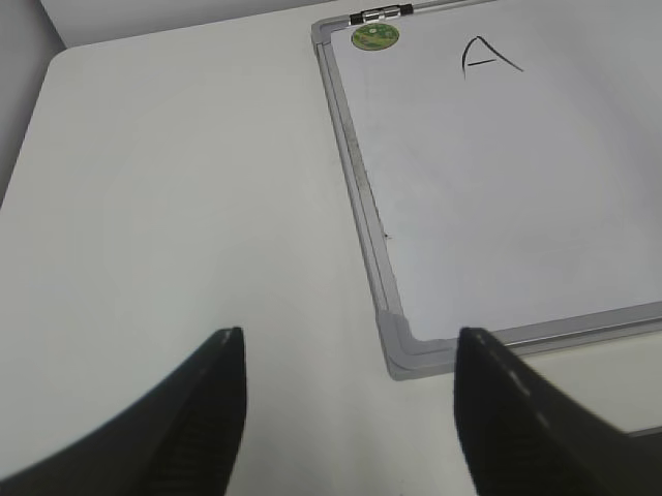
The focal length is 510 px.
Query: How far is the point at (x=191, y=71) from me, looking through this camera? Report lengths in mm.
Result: 592 mm
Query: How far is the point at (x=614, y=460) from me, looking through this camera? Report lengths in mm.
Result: 68 mm
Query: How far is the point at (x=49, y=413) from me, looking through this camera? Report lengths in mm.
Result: 356 mm
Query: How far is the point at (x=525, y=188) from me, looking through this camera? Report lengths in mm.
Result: 429 mm
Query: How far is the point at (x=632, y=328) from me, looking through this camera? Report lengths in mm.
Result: 347 mm
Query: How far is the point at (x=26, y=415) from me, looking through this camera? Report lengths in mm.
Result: 356 mm
